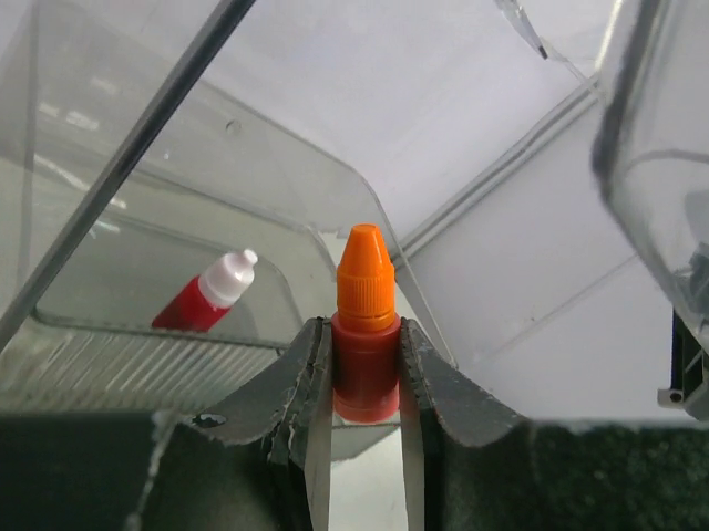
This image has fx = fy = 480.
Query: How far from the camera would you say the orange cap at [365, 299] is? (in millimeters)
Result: approx. 122 millimeters
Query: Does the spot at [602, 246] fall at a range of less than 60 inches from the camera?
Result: yes
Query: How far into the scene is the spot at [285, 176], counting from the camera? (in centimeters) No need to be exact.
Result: approx. 36 centimeters
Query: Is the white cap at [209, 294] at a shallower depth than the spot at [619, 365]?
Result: yes
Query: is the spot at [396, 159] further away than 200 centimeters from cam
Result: no
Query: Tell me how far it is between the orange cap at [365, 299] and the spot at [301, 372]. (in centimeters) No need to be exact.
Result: approx. 3 centimeters
